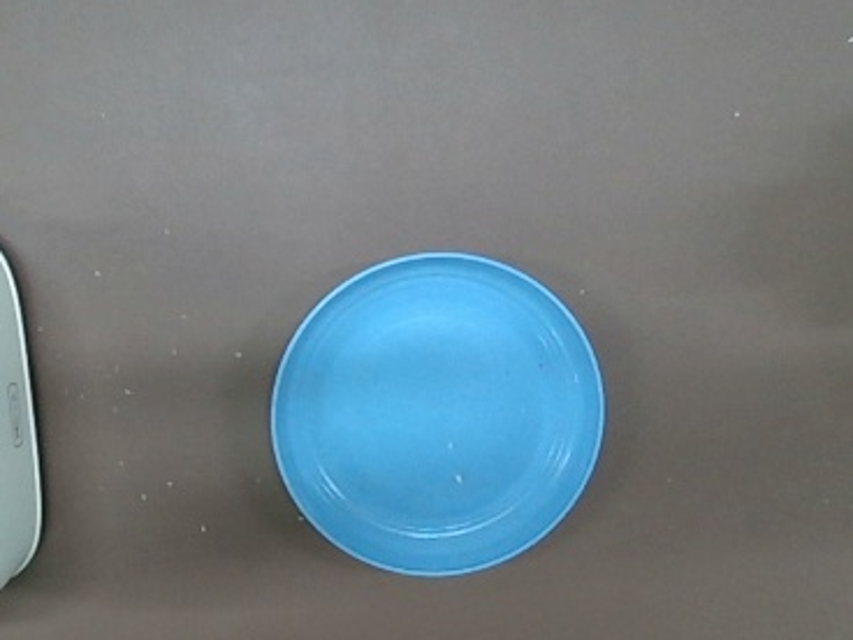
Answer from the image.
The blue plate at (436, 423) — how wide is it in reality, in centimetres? 19.9 cm
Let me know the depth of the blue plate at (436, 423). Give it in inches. 21.8 in
